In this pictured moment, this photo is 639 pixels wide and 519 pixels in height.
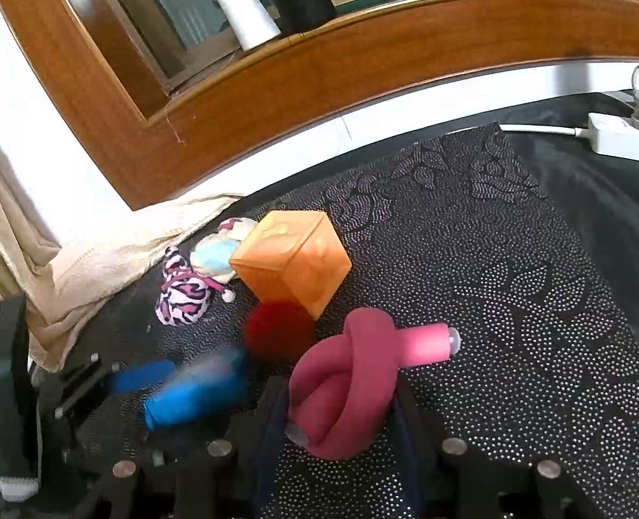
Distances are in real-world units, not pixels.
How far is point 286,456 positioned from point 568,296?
7.27 inches

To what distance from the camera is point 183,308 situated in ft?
0.85

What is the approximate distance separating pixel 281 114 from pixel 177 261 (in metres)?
0.21

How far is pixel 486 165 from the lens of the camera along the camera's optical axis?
25.7cm

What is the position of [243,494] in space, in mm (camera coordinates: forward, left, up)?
(62, 19, -55)

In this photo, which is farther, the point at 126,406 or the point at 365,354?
the point at 126,406

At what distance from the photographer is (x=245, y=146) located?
0.39 m

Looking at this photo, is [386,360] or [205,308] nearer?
[386,360]

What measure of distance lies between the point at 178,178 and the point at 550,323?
1.447 feet

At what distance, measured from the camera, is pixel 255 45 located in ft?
1.06

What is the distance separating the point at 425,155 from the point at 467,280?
0.16 meters

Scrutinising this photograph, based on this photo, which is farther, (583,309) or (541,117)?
(541,117)

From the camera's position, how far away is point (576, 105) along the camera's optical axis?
291mm

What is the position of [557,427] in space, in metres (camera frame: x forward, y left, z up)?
(0.105, -0.108, -0.073)

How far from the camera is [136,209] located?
1.435 feet

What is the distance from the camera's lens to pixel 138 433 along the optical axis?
0.690ft

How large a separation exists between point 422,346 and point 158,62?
0.51 m

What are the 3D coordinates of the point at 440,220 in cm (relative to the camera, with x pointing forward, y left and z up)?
(23.6, -9.1, 3.1)

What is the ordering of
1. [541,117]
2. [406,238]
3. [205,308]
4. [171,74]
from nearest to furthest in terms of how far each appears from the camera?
[406,238], [205,308], [541,117], [171,74]

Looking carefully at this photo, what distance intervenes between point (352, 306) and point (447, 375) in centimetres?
8.0

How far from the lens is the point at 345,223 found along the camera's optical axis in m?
0.28

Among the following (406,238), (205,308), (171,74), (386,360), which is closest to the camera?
(386,360)

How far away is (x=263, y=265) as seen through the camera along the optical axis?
0.659 feet
